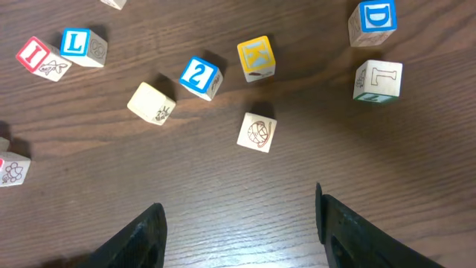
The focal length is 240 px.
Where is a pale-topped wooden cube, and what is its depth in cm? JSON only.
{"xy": [258, 126], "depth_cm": 22.1}
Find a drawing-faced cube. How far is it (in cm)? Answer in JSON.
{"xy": [83, 45], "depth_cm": 24.6}
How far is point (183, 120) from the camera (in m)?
0.26
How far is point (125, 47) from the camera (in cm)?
27.6
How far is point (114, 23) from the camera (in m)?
0.28
